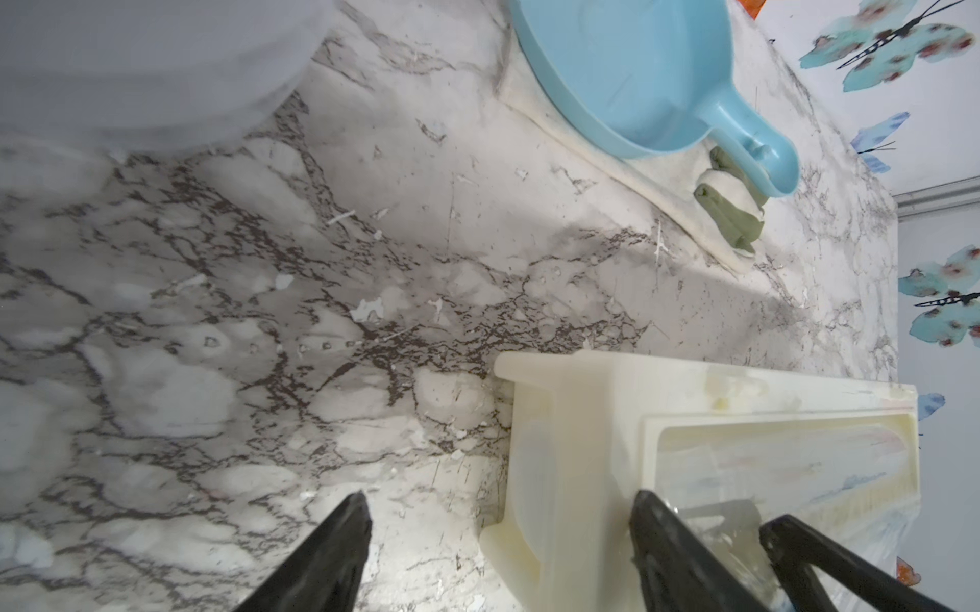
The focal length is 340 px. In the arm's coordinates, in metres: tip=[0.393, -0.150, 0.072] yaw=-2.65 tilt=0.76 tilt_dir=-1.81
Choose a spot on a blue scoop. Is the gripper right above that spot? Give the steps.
Blue scoop: at (631, 62)
Going straight down, the gripper lands at: (420, 448)
Offset right in the image ≈ 0.121 m
Offset up in the image ≈ 0.198 m
Image right, in the arm's axes = (cos(yaw), sin(yaw)) = (cos(-2.65), sin(-2.65)) = (-0.882, -0.472)
Image up, in the arm's axes = (-sin(yaw), cos(yaw)) = (0.472, -0.882)
Move = offset right * image right + offset up * image up = 0.121 * (-0.882, -0.472) + 0.198 * (0.472, -0.882) = (-0.013, -0.232) m
Target = tip + move = (0.393, -0.150) + (-0.013, -0.232) = (0.380, -0.382) m
Distance to move = sqrt((-0.013)^2 + (-0.232)^2) = 0.232 m
Lined up (within 0.02 m)? 0.232 >= 0.02, so no
